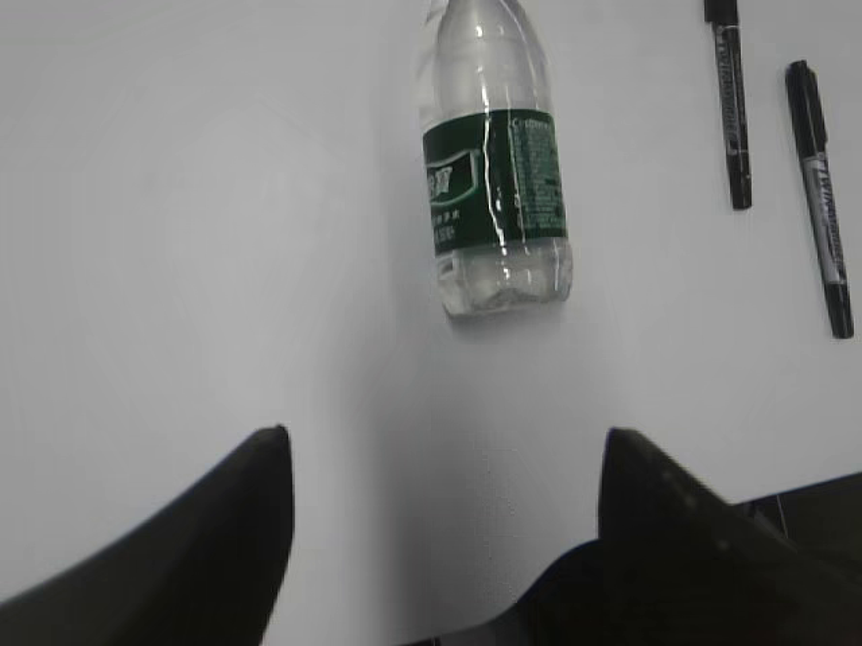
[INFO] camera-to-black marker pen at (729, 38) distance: 33.2 centimetres
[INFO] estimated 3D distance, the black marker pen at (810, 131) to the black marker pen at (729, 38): 6.2 centimetres
